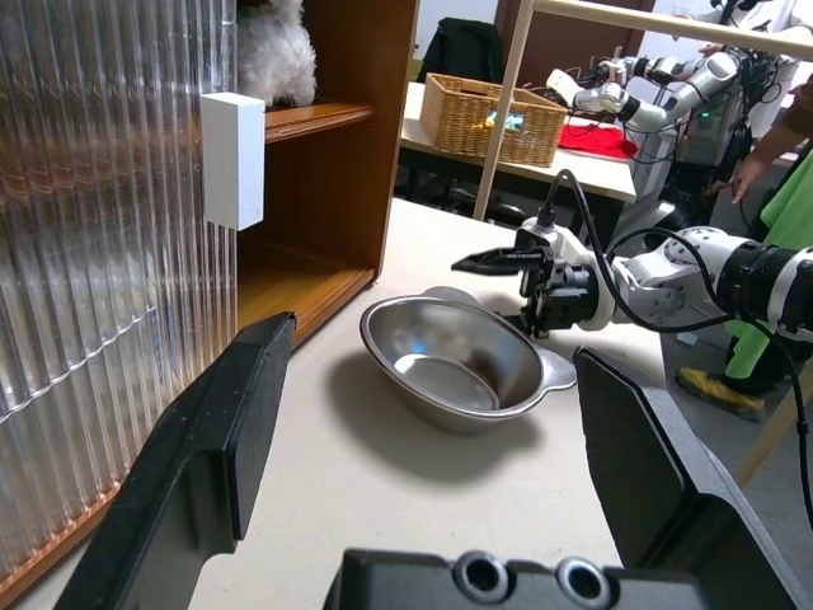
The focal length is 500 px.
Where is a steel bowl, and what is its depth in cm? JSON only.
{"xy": [466, 371], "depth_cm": 40.0}
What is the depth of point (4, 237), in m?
0.142
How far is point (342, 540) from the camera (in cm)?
25.3
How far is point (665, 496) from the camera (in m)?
0.073
